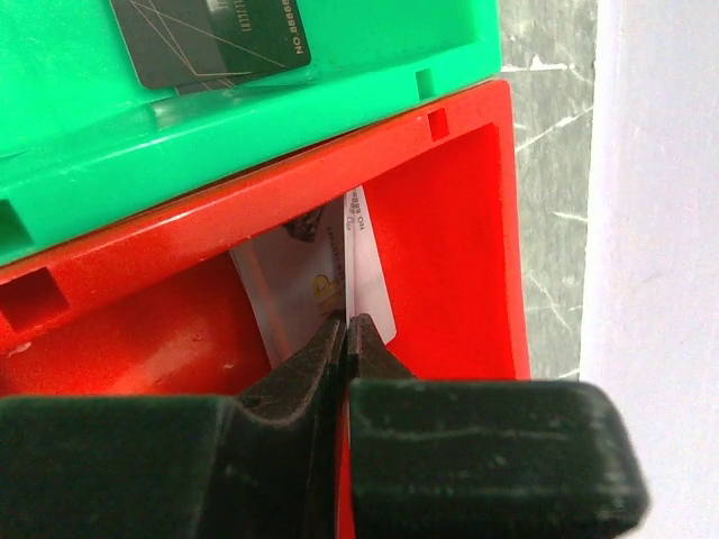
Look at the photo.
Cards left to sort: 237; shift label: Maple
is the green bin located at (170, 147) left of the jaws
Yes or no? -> yes
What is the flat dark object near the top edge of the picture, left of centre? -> It is a dark card with thin pale lines and lettering on it.
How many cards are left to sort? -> 237 cards
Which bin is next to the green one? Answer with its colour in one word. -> Red
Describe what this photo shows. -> A dark gripper reaches in from the bottom of the view over a red bin holding pale cards. A green bin with dark cards in it sits right beside the red one. A grey surface with white veins and a plain white area are visible on the right.
